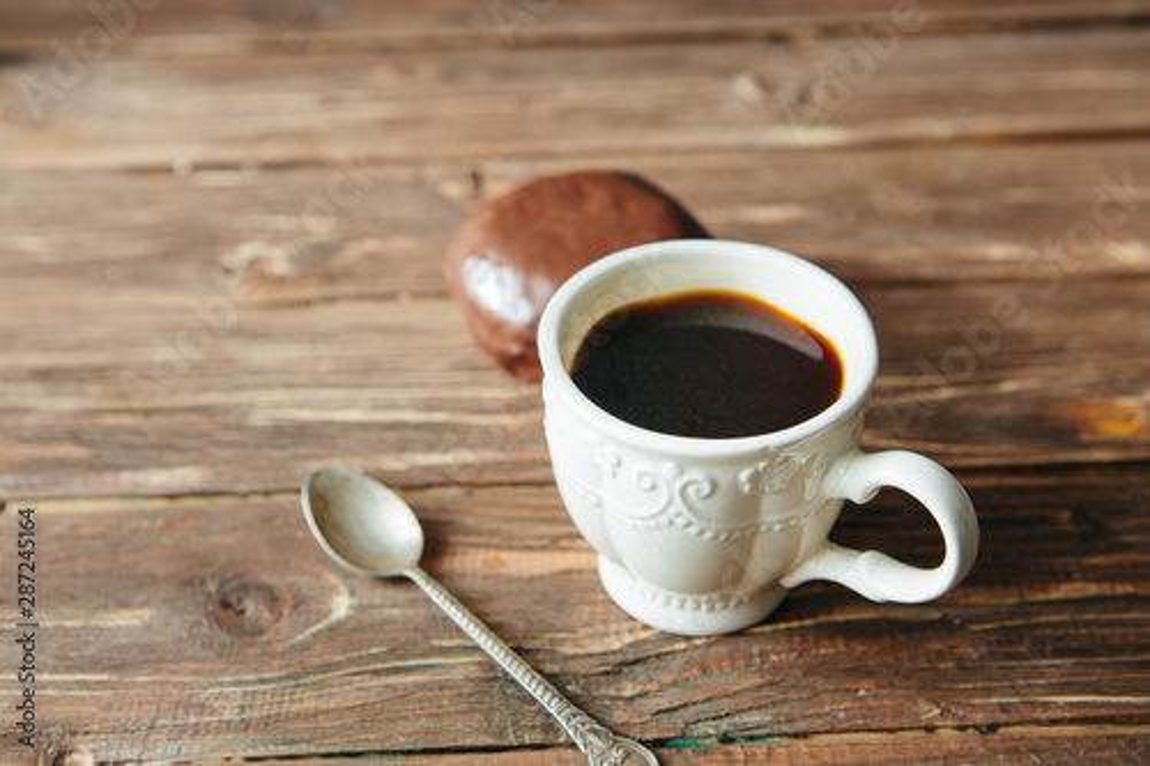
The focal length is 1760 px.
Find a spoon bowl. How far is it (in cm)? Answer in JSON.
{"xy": [362, 523], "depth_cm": 47.9}
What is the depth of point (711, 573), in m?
0.431
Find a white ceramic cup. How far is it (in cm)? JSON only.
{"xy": [732, 488], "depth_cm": 40.6}
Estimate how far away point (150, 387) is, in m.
0.536
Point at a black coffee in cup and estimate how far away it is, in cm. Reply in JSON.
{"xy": [707, 366], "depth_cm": 44.6}
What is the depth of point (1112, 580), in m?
0.464
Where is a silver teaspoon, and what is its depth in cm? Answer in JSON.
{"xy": [396, 548], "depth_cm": 47.1}
